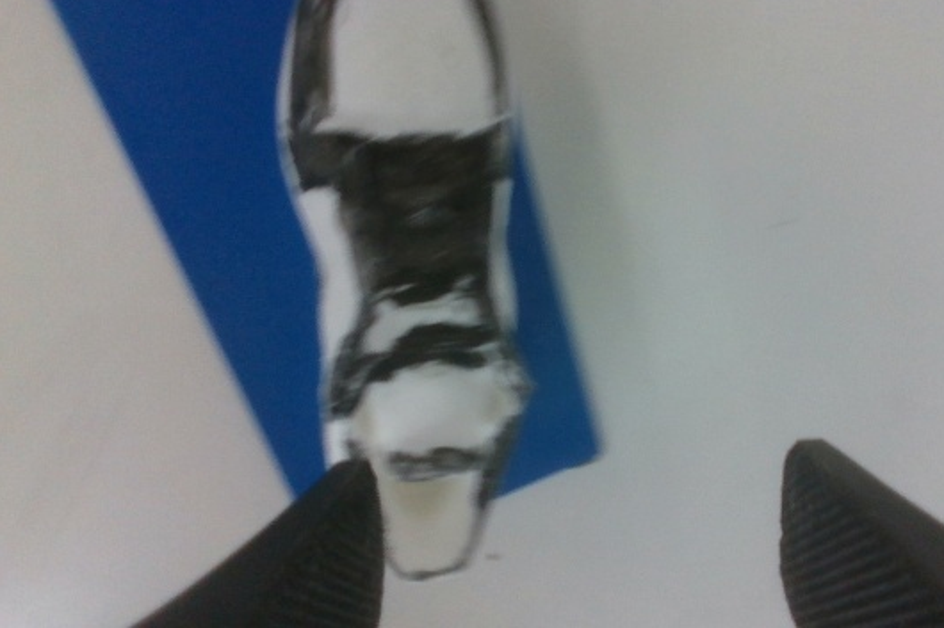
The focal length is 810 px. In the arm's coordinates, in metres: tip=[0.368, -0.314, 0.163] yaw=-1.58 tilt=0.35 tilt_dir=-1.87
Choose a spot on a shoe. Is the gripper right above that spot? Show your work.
Shoe: pixel (394, 84)
Spot straight below the gripper: (461, 288)
Offset right in the image ≈ -0.008 m
Offset up in the image ≈ 0.048 m
Image right, in the arm's axes = (cos(yaw), sin(yaw)) = (cos(-1.58), sin(-1.58)) = (-0.009, -1.000)
Image up, in the arm's axes = (-sin(yaw), cos(yaw)) = (1.000, -0.009)
Move = offset right · image right + offset up · image up = -0.008 · (-0.009, -1.000) + 0.048 · (1.000, -0.009) = (0.048, 0.008) m
Goal = tip + move = (0.368, -0.314) + (0.048, 0.008) = (0.416, -0.306) m
Distance to move = √(0.048² + 0.008²) = 0.049 m
Lined up (within 0.02 m)? 0.049 ≥ 0.02, so no
